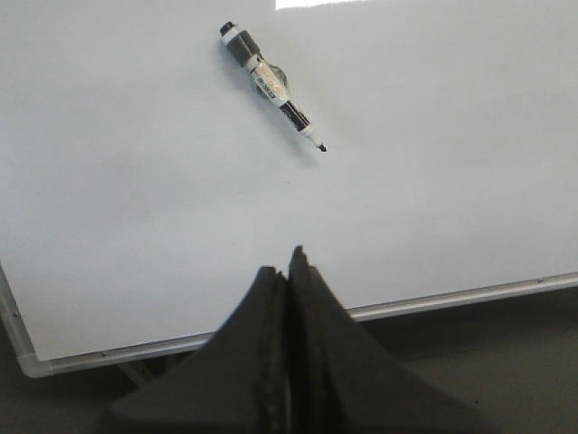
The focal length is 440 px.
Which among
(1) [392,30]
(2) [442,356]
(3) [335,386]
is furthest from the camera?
(2) [442,356]

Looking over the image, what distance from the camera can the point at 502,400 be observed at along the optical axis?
1.071 meters

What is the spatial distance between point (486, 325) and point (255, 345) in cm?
125.3

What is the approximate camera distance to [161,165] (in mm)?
422

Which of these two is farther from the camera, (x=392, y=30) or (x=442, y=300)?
(x=442, y=300)

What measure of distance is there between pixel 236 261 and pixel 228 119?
14.9cm

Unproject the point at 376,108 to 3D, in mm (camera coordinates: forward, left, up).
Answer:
(418, -83, 103)

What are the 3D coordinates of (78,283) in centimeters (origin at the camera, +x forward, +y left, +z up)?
(46.0, 21.4, -6.7)

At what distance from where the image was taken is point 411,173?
446 millimetres

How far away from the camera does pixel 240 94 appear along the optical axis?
40.3 centimetres

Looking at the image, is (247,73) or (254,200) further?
(254,200)

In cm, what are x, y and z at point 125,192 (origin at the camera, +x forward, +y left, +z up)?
(42.9, 15.7, 2.4)

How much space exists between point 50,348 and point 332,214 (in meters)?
0.333

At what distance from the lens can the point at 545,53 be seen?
40.9cm

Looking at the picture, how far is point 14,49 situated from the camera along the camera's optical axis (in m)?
0.370

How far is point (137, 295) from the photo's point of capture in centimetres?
47.2

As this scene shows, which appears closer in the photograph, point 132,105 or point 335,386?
point 335,386

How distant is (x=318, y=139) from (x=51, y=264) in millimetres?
292

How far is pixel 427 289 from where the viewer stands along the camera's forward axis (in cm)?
49.8

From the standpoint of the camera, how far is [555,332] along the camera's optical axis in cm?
115.5

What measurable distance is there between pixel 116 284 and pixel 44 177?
12.7cm

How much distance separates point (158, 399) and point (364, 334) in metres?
0.039

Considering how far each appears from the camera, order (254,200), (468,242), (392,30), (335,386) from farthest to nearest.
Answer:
(468,242), (254,200), (392,30), (335,386)
